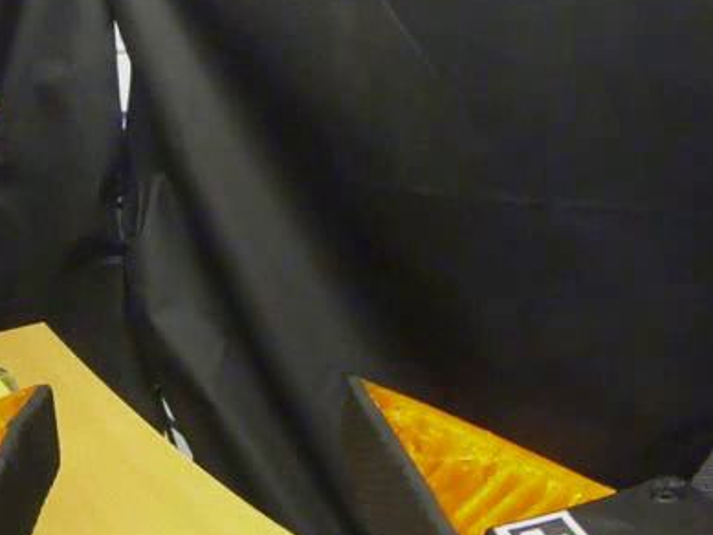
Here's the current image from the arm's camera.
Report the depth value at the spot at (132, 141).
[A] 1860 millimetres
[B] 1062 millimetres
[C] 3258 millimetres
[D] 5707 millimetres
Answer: [B] 1062 millimetres
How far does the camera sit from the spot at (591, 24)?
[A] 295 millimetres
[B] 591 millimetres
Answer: [B] 591 millimetres
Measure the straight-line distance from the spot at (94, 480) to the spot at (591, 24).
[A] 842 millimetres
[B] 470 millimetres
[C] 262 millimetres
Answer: [A] 842 millimetres
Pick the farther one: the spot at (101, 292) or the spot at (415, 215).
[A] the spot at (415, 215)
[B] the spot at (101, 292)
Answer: [B] the spot at (101, 292)
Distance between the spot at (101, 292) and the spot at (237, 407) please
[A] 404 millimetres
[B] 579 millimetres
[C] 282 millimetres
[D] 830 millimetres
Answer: [A] 404 millimetres
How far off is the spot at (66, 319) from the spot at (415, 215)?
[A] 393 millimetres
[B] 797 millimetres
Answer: [B] 797 millimetres
